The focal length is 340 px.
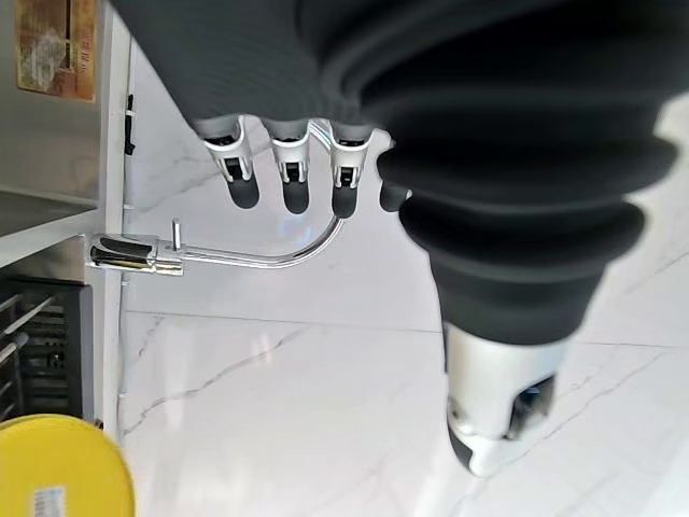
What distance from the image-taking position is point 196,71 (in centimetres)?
6.4

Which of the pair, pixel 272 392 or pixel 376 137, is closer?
pixel 376 137

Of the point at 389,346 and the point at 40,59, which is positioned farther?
the point at 389,346

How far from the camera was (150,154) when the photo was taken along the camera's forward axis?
1.554 ft

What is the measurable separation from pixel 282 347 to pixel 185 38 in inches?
23.81

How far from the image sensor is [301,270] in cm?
59.3

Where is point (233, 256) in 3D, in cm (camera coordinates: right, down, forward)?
(-16.9, -3.1, 47.7)

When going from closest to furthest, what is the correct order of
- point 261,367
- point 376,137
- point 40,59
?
point 40,59, point 376,137, point 261,367

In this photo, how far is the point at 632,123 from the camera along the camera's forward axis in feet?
0.143

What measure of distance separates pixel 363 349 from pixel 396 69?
2.130 ft

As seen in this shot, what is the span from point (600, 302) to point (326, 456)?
760 millimetres

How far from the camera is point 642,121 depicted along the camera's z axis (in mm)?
44

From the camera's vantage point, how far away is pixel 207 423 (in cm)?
63.1

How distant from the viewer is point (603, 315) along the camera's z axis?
841mm

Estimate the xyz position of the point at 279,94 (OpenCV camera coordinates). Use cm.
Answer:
(-1.4, -3.7, 6.6)

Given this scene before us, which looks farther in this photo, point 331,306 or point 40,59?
point 331,306

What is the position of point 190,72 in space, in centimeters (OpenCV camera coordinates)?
(-3.1, -4.0, 6.5)

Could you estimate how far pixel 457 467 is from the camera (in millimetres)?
859

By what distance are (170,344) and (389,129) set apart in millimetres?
610

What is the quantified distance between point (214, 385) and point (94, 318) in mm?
260

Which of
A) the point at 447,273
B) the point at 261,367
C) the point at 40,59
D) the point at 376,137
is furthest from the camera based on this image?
the point at 261,367

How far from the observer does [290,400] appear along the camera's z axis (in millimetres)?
665

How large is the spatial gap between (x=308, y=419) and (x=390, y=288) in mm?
323
